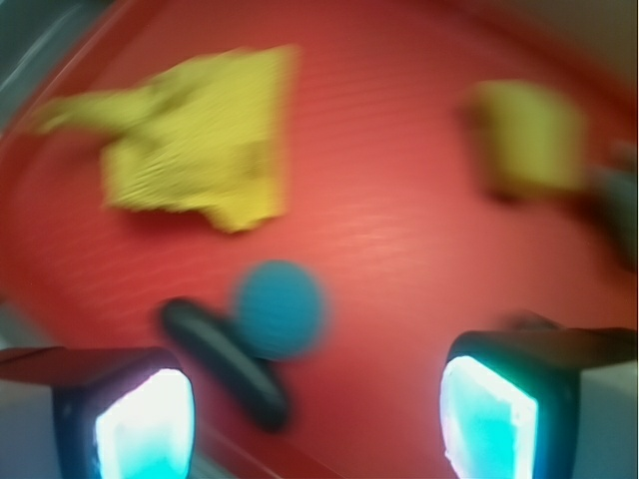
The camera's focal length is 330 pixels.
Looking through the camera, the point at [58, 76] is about 18.0 cm away.
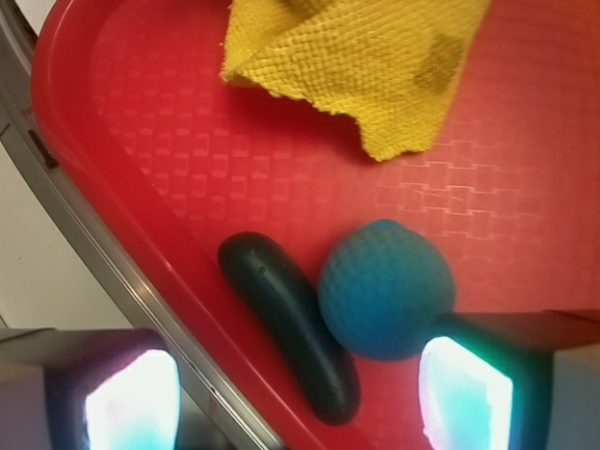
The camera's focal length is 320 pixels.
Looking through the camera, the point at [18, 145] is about 13.0 cm away.
